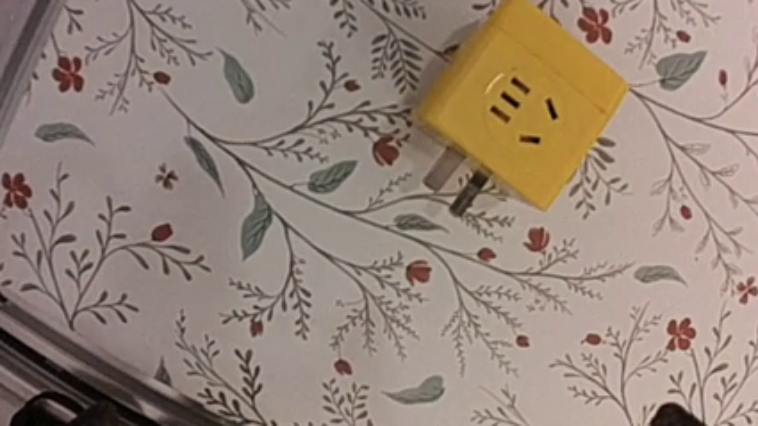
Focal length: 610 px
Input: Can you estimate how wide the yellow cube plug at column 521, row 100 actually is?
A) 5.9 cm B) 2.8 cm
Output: A
